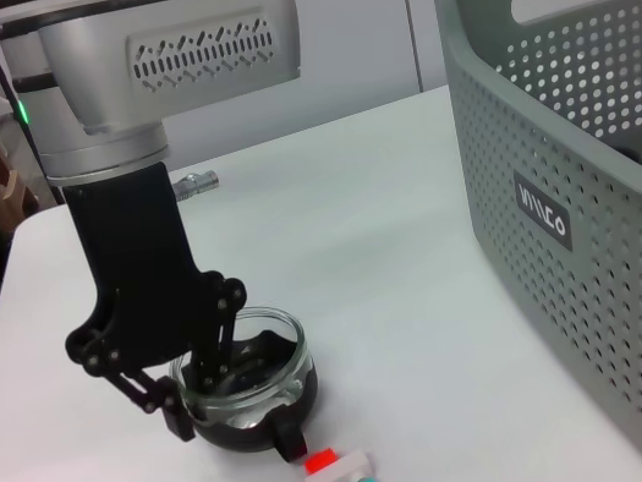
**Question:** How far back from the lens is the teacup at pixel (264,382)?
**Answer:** 38.1 centimeters

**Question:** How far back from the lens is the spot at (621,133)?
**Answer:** 53.8 centimeters

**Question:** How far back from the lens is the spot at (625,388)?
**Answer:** 32.8 centimeters

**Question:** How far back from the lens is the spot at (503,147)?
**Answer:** 38.0 centimeters

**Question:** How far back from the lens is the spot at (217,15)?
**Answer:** 29.2 centimeters

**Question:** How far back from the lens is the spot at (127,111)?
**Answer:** 29.3 centimeters

